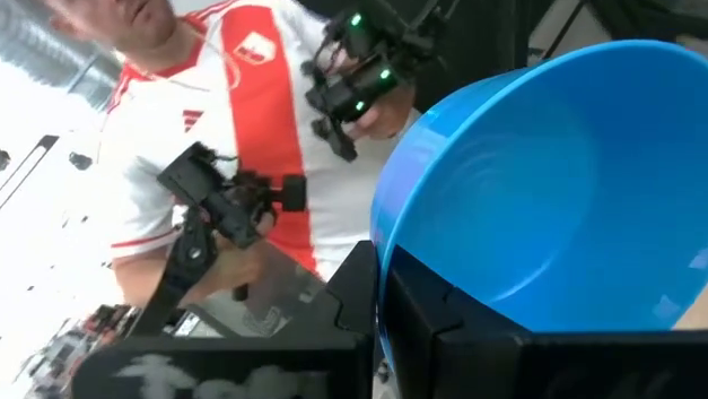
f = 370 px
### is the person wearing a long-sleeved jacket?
No, a short-sleeved shirt.

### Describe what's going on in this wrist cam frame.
The black gripper jaws are at the rim of a shiny blue, bowl-like container on the right. Behind it, a person in a white shirt with a red stripe is holding a black handheld device in each hand. The background is a bright indoor space with some clutter at the lower left.

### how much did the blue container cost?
Can't tell its price from a photo.

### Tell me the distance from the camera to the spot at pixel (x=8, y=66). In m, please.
2.856 m

